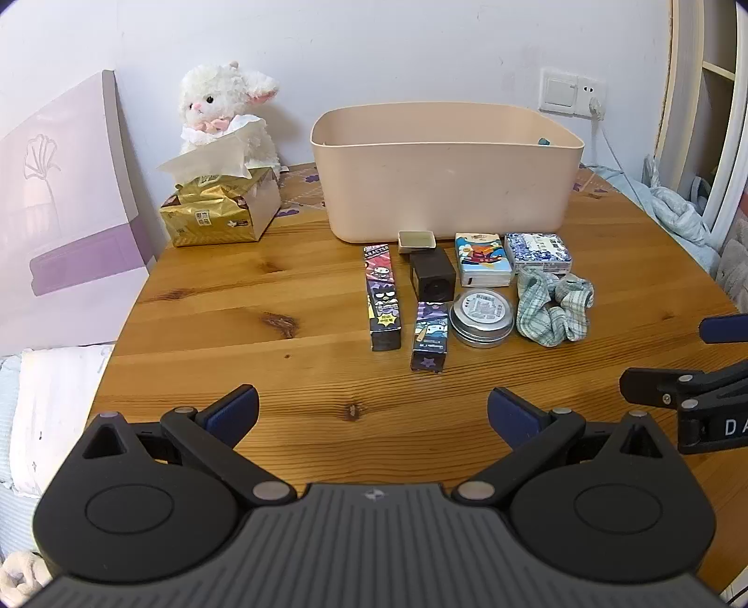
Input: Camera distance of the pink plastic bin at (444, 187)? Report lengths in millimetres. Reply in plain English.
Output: The pink plastic bin at (444, 187) is at a depth of 314 mm.
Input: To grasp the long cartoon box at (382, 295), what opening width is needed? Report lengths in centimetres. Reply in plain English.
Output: To grasp the long cartoon box at (382, 295), the gripper must open about 2.4 cm.
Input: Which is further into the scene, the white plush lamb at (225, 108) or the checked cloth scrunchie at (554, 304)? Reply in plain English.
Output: Checking the white plush lamb at (225, 108) against the checked cloth scrunchie at (554, 304), the farther from the camera turns out to be the white plush lamb.
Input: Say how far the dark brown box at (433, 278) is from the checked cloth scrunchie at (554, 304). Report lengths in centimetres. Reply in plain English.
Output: The distance separating the dark brown box at (433, 278) and the checked cloth scrunchie at (554, 304) is roughly 11.0 cm.
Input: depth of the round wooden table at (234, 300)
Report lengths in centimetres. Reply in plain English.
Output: In this image, the depth of the round wooden table at (234, 300) is roughly 33.0 cm.
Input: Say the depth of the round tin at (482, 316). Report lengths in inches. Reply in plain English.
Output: The round tin at (482, 316) lies at roughly 10.4 in from the camera.
